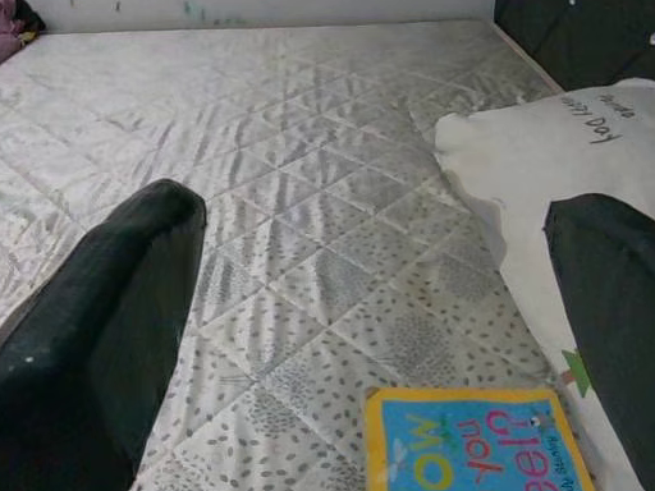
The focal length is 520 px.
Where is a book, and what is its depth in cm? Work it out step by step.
Position in the image: (476, 444)
Endpoints: (366, 444), (576, 444)
Apparent size = 576 − 366 = 210 px
Real size ≈ 18.8 cm
Depth = focal length × real size ÷ apparent size = 520 × 18.8 ÷ 210 = 46.6 cm
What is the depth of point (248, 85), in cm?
111.5
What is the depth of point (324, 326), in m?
0.578
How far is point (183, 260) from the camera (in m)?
0.089
